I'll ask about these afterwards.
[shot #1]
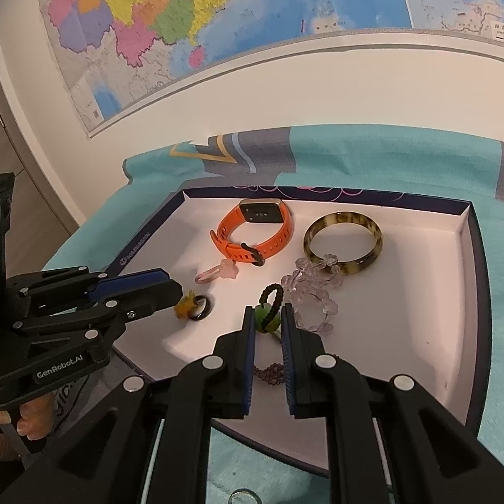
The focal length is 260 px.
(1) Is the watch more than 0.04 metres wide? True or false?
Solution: True.
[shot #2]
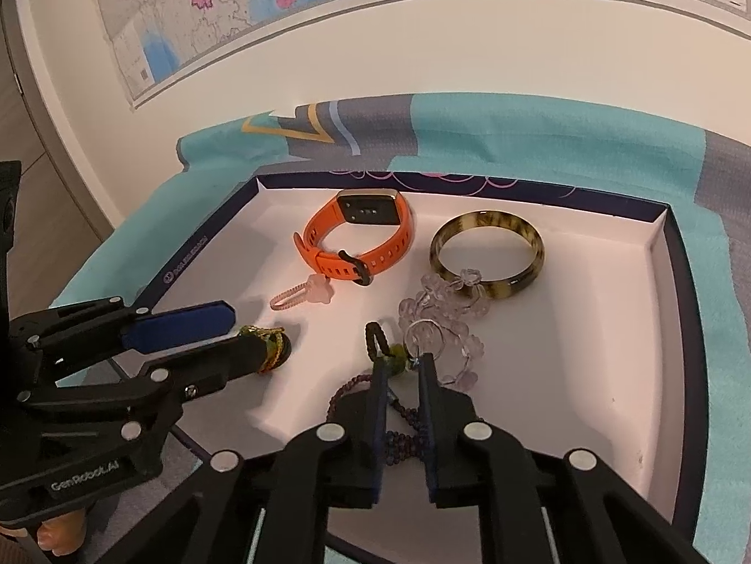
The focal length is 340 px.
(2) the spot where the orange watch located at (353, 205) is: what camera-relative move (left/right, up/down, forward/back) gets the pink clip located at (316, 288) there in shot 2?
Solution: Right 0.016 metres, up 0.052 metres and forward 0.029 metres.
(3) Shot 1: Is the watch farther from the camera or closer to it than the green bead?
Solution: Farther.
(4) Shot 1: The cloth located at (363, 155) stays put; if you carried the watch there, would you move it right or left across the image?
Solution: Right.
